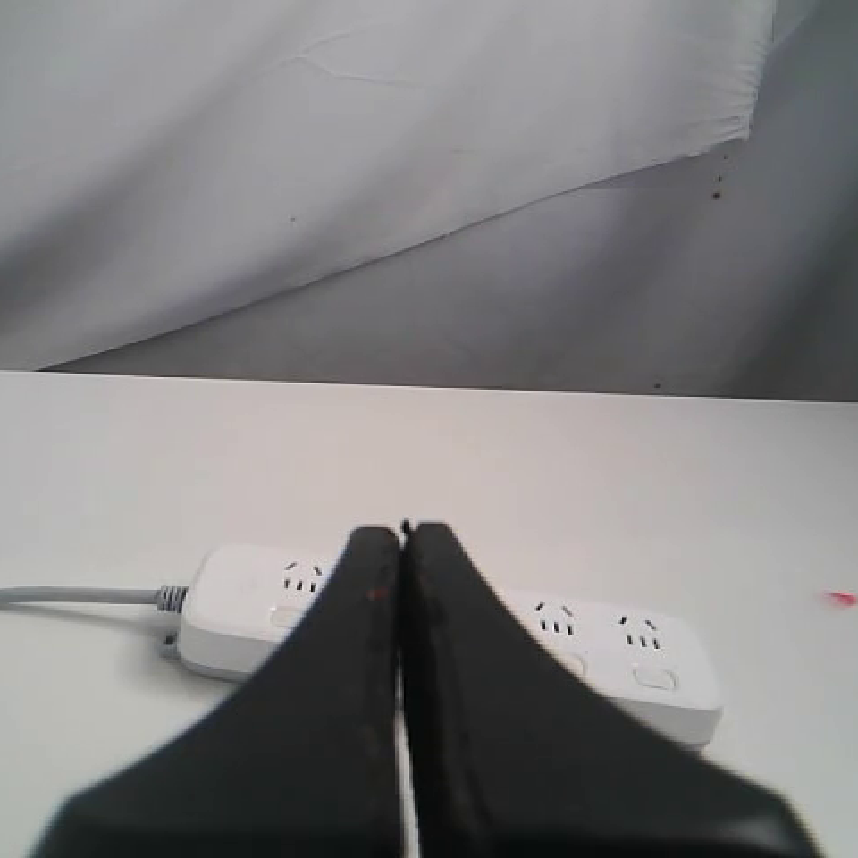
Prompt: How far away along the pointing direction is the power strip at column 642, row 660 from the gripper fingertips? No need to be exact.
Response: 24 centimeters

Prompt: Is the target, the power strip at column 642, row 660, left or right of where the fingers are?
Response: right

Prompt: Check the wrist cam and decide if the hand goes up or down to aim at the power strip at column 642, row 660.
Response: down

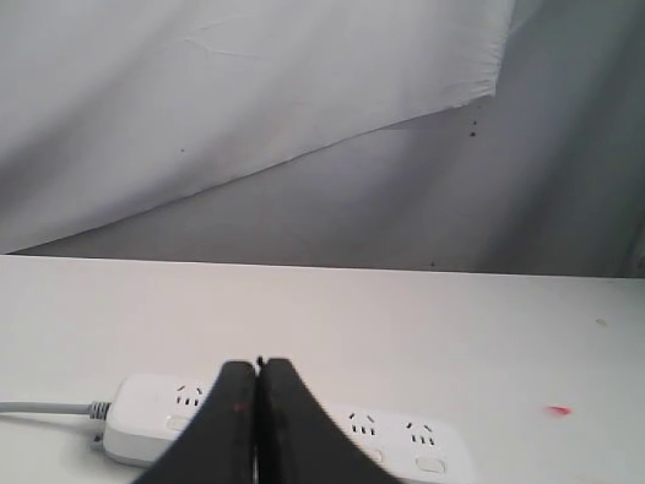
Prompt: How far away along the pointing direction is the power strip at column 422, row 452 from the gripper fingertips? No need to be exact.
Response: 24 centimeters

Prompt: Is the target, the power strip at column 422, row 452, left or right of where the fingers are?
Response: right

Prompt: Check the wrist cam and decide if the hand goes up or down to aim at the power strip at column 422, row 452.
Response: down

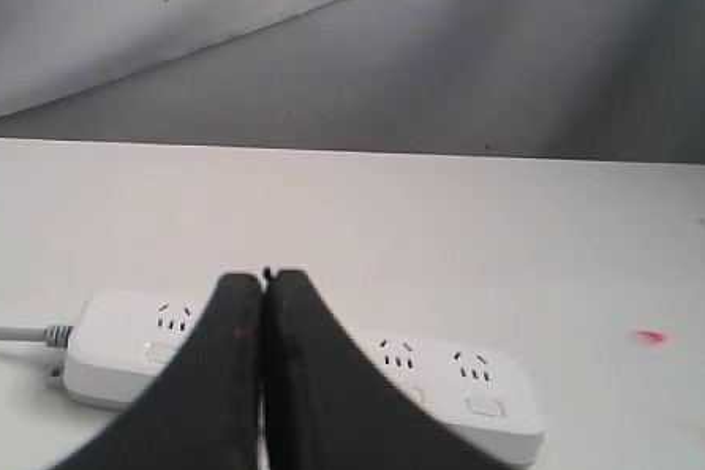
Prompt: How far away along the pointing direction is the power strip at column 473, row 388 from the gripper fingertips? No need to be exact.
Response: 24 centimeters

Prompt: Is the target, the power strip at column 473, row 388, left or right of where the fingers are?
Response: right

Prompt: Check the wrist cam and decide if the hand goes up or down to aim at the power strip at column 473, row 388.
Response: down

